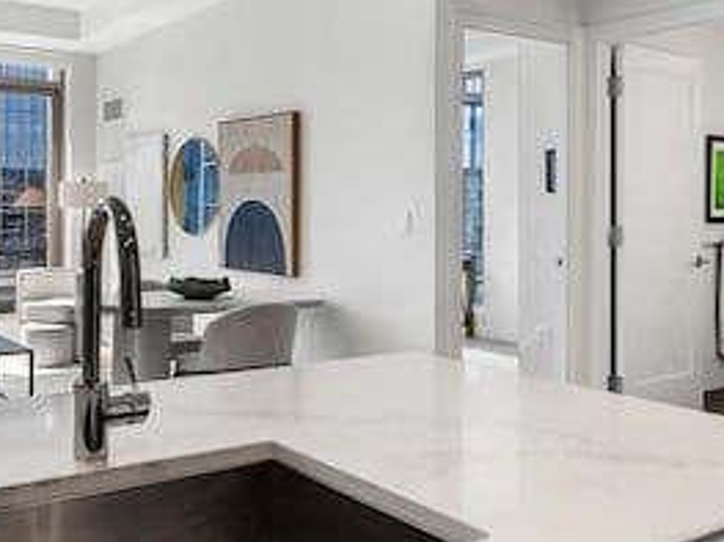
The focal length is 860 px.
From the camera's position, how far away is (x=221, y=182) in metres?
5.54

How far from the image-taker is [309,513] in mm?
1286

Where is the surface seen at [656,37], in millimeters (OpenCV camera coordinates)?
(1510, -1256, 4875)

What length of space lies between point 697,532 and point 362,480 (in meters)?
0.38

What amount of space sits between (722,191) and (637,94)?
1233mm

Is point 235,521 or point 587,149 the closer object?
point 235,521

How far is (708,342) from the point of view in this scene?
5457 mm

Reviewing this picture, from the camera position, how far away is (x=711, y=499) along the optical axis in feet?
3.92

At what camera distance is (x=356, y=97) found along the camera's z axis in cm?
447

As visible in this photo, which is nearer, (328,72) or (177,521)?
(177,521)

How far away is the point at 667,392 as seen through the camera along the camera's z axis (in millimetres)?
5153

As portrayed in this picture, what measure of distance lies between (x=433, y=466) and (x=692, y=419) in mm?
560

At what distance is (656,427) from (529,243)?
3666 millimetres

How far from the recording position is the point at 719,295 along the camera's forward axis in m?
5.57

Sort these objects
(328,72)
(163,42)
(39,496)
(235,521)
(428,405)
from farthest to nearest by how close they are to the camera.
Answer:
(163,42)
(328,72)
(428,405)
(235,521)
(39,496)

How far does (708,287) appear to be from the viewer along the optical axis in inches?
216

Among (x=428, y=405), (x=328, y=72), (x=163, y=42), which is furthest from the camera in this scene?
(x=163, y=42)

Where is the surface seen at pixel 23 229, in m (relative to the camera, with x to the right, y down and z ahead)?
(-3.04, -0.36, 7.32)

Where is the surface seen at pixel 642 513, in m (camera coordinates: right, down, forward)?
(0.31, 0.28, 1.13)

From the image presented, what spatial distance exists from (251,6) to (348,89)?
1.14 metres

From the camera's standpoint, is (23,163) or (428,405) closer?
(428,405)

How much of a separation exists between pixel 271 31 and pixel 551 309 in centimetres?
221

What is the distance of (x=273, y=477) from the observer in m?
1.33
